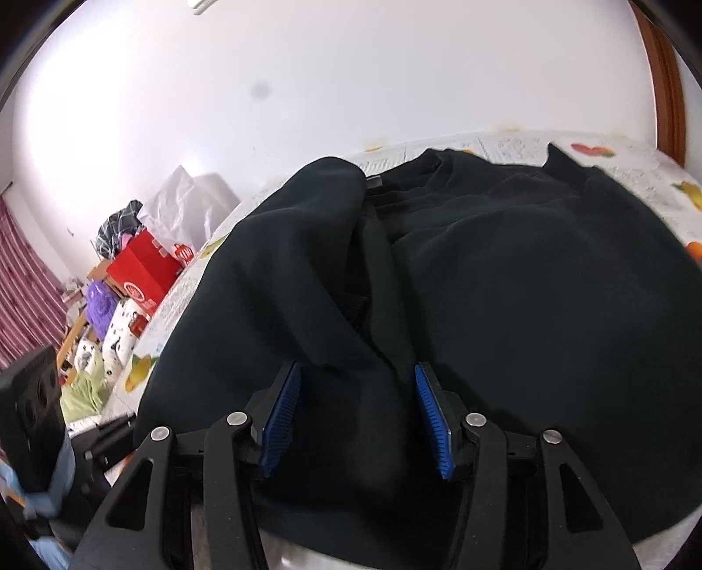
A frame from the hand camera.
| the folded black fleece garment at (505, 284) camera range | 13 centimetres |
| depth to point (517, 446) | 6 centimetres |
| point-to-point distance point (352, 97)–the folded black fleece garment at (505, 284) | 41 centimetres |
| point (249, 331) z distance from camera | 13 centimetres |
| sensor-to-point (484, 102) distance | 31 centimetres |
